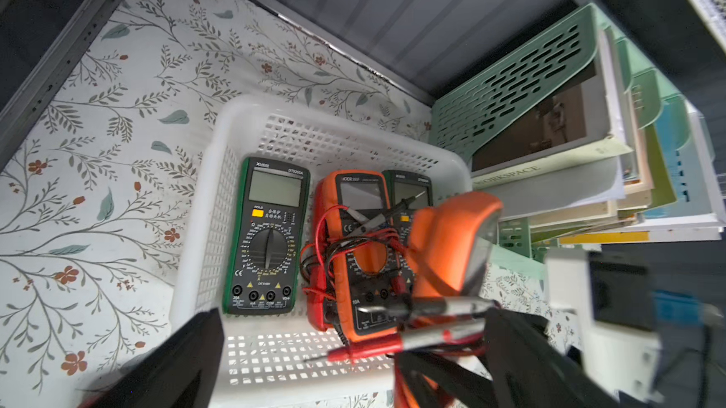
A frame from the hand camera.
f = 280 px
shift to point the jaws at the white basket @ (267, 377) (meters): left: 0.072 and down: 0.184
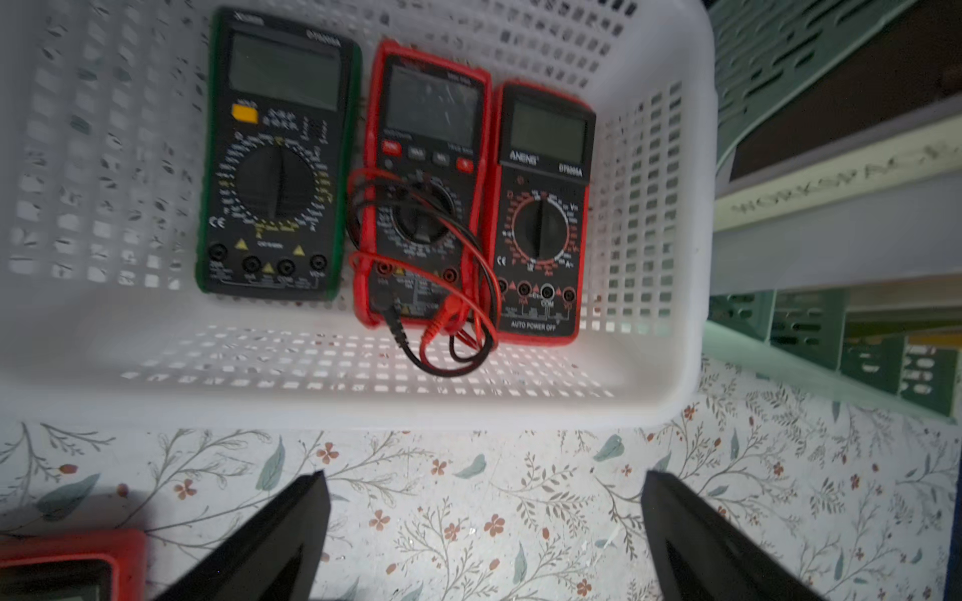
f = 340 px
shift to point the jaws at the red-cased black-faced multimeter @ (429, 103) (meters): left: 0.032 and up: 0.096
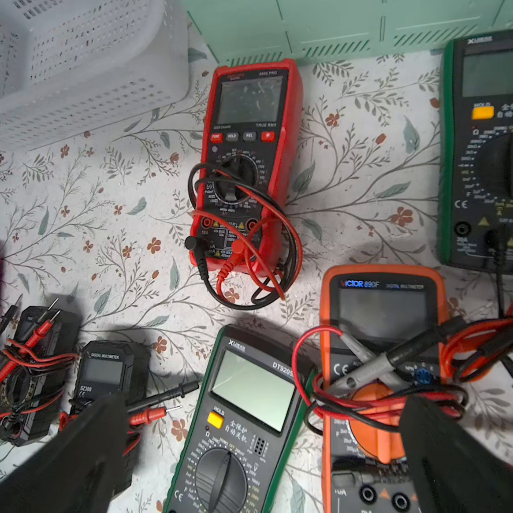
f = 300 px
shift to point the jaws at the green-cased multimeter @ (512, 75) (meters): right: 0.184 and up: 0.094
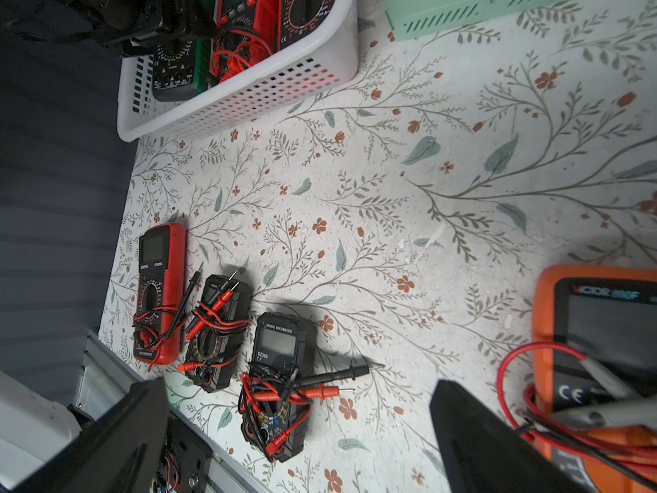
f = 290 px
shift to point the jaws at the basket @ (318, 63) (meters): right: 0.013 and up: 0.101
